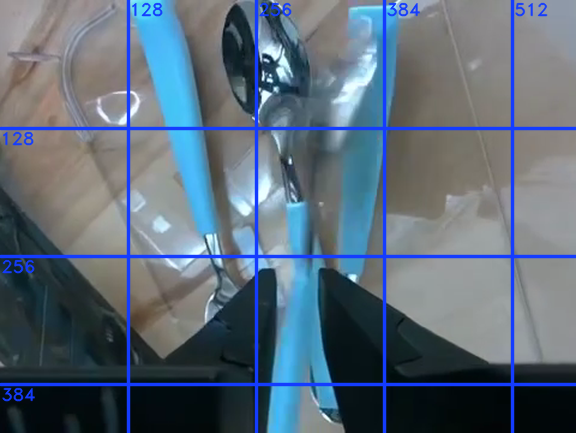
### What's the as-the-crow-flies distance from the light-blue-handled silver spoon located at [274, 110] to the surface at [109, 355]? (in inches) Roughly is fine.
Approximately 6 inches.

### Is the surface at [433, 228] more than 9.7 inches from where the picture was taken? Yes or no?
No.

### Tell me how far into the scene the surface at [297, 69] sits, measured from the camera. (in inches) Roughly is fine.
Approximately 5 inches.

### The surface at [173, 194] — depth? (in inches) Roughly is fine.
Approximately 7 inches.

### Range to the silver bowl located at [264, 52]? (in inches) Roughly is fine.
Approximately 5 inches.

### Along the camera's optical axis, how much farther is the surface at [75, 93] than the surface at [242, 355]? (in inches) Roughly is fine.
Approximately 4 inches.

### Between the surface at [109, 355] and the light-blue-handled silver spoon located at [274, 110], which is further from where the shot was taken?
The surface at [109, 355].

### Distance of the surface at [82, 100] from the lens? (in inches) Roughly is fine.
Approximately 7 inches.

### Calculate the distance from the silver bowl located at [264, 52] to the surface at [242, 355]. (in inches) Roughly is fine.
Approximately 4 inches.

